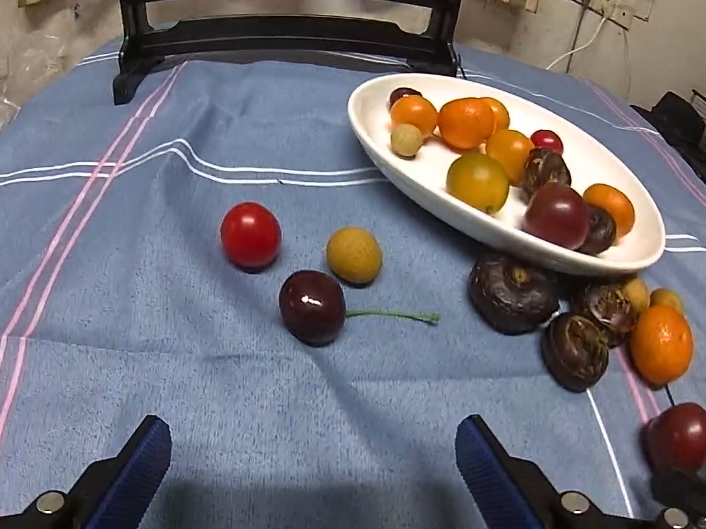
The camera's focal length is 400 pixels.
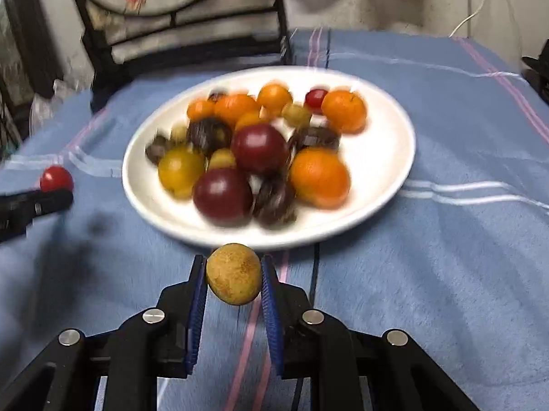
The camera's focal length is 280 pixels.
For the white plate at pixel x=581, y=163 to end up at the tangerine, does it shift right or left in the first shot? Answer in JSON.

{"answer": "left"}

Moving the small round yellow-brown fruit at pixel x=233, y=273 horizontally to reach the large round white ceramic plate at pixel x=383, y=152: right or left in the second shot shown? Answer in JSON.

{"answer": "right"}

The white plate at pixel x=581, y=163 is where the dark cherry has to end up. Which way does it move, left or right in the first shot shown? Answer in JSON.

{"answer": "right"}

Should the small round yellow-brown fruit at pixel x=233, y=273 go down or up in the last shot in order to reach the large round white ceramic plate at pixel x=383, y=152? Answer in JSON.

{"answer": "up"}

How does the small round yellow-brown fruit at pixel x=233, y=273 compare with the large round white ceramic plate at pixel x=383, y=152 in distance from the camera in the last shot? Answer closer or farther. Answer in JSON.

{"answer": "closer"}

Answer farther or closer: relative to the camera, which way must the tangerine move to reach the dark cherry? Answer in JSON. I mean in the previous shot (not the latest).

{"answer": "closer"}

